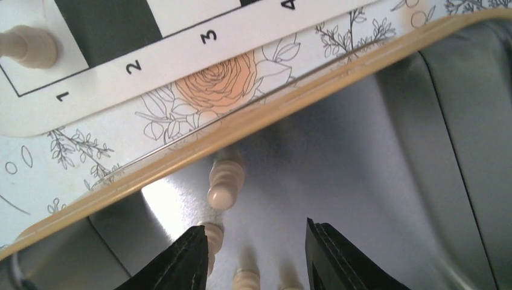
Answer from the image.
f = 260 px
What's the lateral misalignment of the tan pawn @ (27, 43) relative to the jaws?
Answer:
Something like 9.6 cm to the left.
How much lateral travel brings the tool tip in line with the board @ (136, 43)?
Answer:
Should be 5.7 cm to the left.
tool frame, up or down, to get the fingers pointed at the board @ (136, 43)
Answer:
You'd move up.
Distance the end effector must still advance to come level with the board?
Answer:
Approx. 5.0 cm.
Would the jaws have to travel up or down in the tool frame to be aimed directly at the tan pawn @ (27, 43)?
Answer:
It's up in the gripper's frame.
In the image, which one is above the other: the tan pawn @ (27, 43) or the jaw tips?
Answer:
In the image, the tan pawn @ (27, 43) is above the jaw tips.
